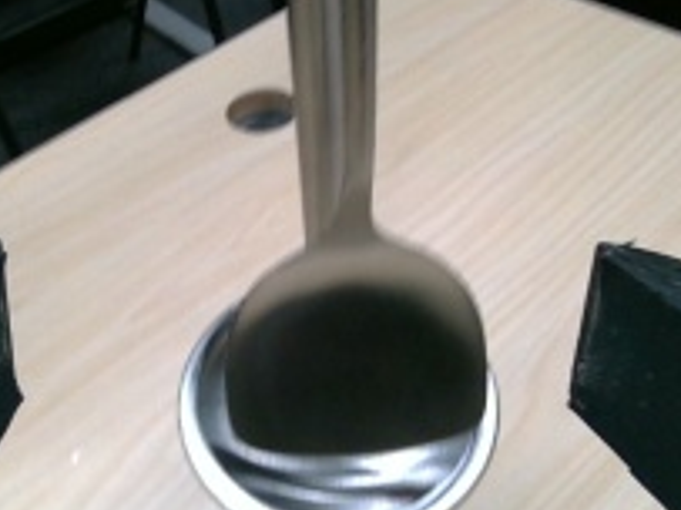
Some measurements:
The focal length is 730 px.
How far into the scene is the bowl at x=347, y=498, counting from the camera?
Roughly 307 mm.
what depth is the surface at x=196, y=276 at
Roughly 397 mm.
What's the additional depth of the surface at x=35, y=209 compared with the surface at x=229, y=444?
Roughly 112 mm.
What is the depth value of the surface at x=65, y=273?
Roughly 399 mm.
